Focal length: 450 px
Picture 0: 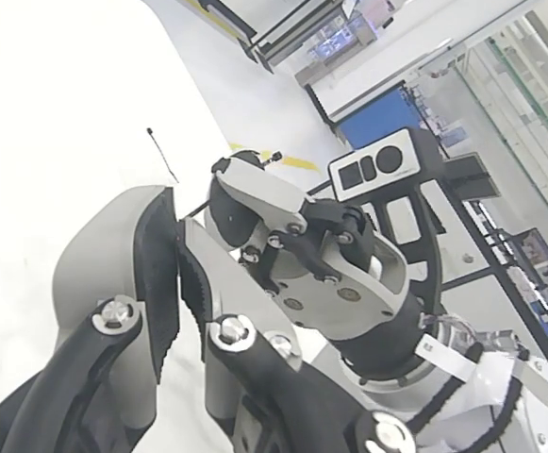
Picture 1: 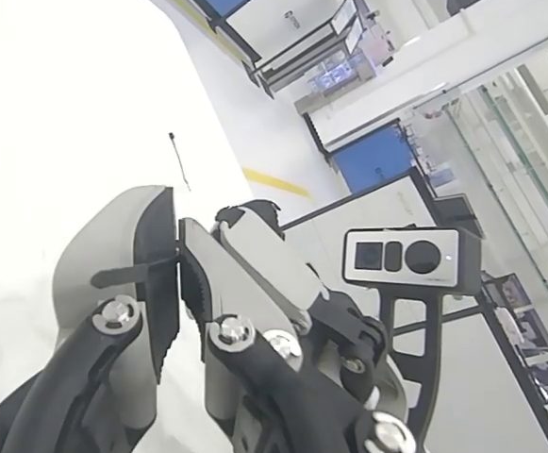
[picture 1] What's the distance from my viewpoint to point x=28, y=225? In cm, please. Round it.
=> ~25 centimeters.
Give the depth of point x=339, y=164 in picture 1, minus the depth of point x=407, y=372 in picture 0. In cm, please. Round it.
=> 425 centimeters.
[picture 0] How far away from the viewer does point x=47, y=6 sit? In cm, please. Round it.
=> ~40 centimeters.
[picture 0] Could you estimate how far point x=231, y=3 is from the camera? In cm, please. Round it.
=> ~351 centimeters.
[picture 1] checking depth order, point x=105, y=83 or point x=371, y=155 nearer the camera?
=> Point x=105, y=83.
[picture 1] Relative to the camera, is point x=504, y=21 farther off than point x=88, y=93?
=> Yes.
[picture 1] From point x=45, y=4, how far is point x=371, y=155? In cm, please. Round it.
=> ~423 centimeters.
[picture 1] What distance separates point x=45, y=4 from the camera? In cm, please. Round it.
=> ~36 centimeters.
